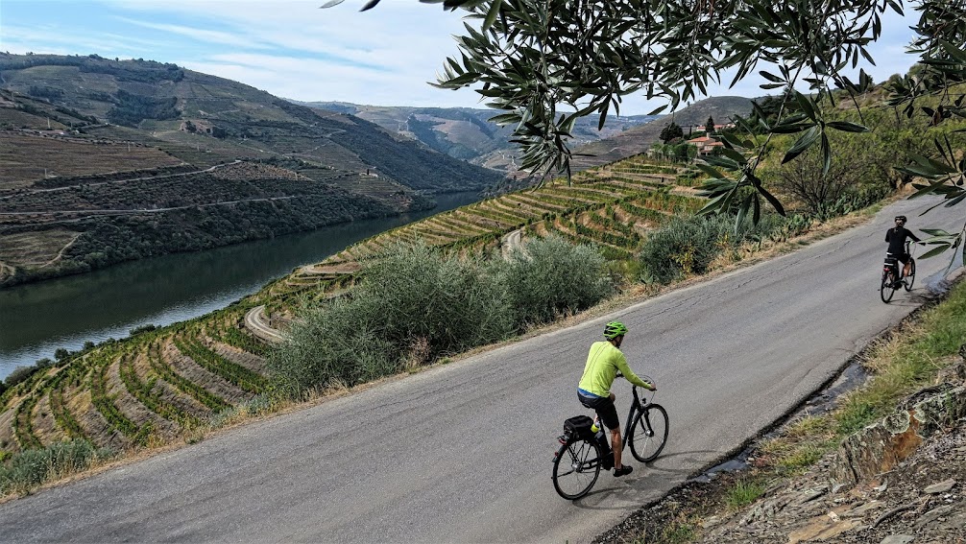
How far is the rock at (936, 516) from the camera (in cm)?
364.1
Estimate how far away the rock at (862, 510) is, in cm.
418.0
